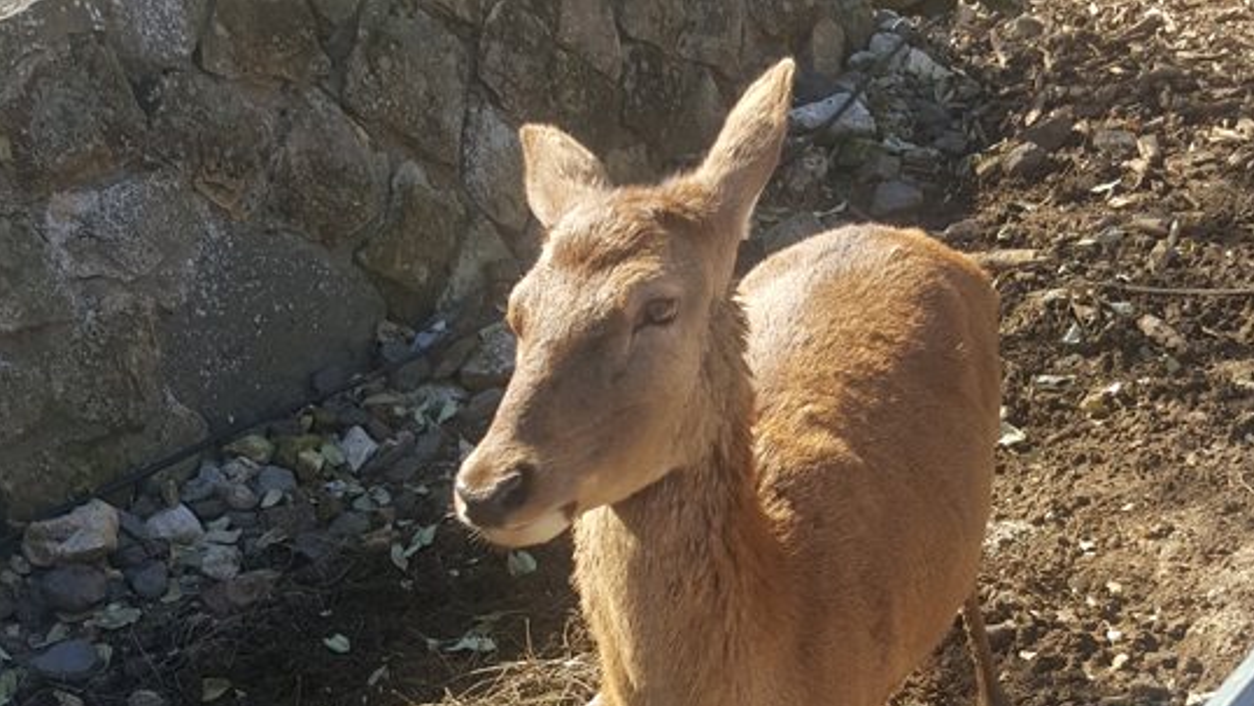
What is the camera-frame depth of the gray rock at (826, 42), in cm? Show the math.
Edge pixels: (826, 16), (826, 76)
True size across the line of sight ≈ 32.0 cm
Size in pixels = 76 - 16 = 60 px
Focal length ≈ 1480 px
Distance from the camera = focal length × true size / size in pixels = 1480 × 32.0 / 60 = 789.3 cm
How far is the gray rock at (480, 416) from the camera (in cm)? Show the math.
Edge pixels: (501, 385), (476, 440)
True size across the line of sight ≈ 25.1 cm
Size in pixels = √((501 - 476)² + (440 - 385)²) = 60 px
Distance from the camera = focal length × true size / size in pixels = 1480 × 25.1 / 60 = 619.1 cm
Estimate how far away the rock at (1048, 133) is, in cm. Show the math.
Edge pixels: (1025, 140), (1069, 110)
True size across the line of sight ≈ 26.1 cm
Size in pixels = √((1069 - 1025)² + (140 - 110)²) = 53 px
Distance from the camera = focal length × true size / size in pixels = 1480 × 26.1 / 53 = 728.8 cm
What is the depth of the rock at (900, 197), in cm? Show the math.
Edge pixels: (871, 200), (924, 200)
True size across the line of sight ≈ 25.2 cm
Size in pixels = 924 - 871 = 53 px
Distance from the camera = focal length × true size / size in pixels = 1480 × 25.2 / 53 = 703.7 cm
